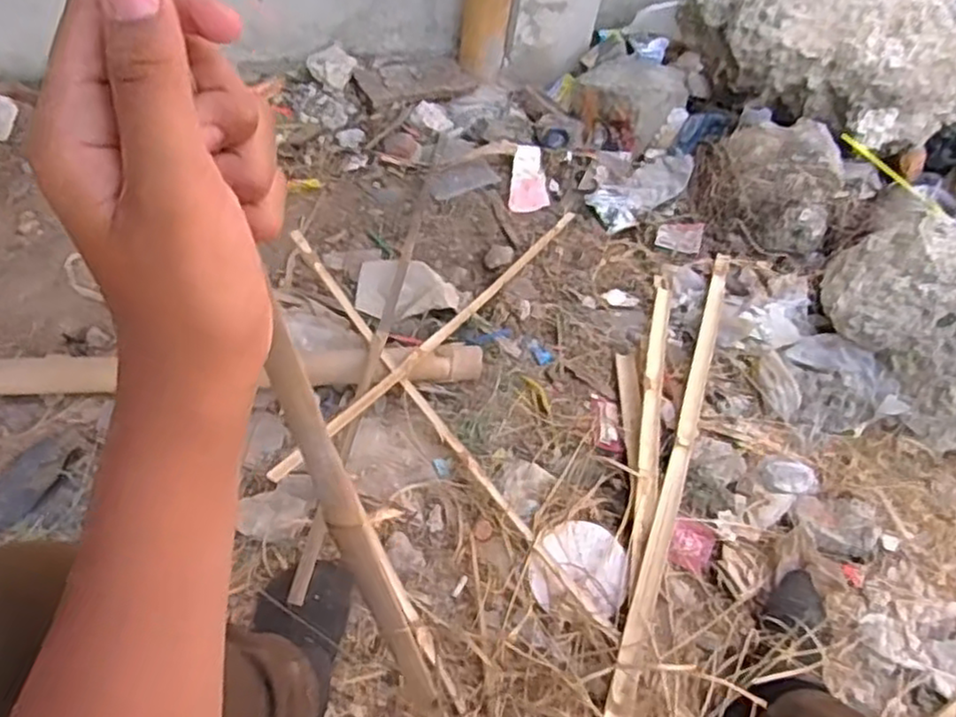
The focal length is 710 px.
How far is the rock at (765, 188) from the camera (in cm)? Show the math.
Edges: (703, 178), (844, 178)
Real span ≈ 24.3 cm
Apparent span = 844 − 703 = 141 px
Depth = focal length × real span ÷ apparent span = 710 × 24.3 ÷ 141 = 122.4 cm
